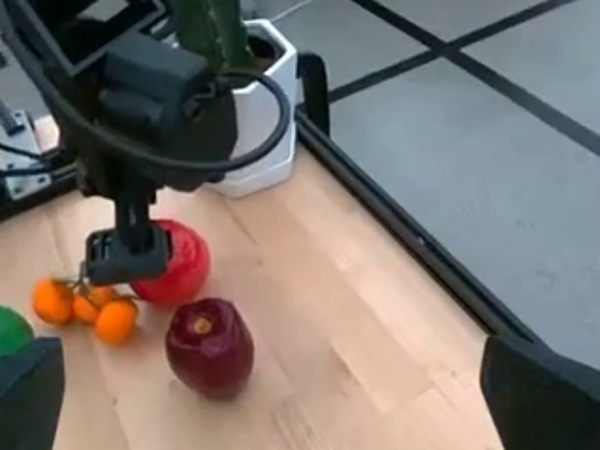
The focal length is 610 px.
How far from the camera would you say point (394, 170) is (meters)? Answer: 1.94 meters
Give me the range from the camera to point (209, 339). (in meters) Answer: 0.44 meters
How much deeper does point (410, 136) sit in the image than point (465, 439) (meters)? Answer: 1.59 meters
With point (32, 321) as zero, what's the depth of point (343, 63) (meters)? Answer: 1.83 meters
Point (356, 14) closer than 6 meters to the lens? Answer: Yep
